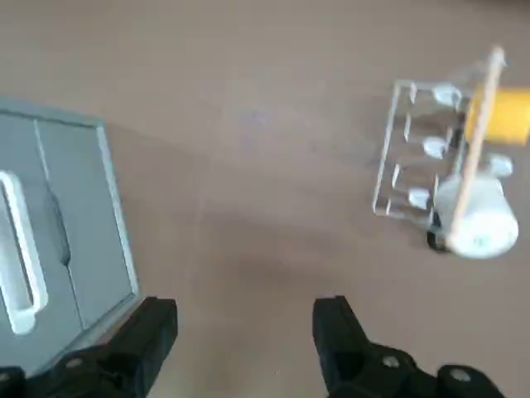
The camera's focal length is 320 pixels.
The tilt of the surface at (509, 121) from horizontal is 23 degrees.
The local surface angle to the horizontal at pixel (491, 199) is 52 degrees.
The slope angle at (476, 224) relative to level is 19 degrees.
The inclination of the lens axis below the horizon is 82 degrees.
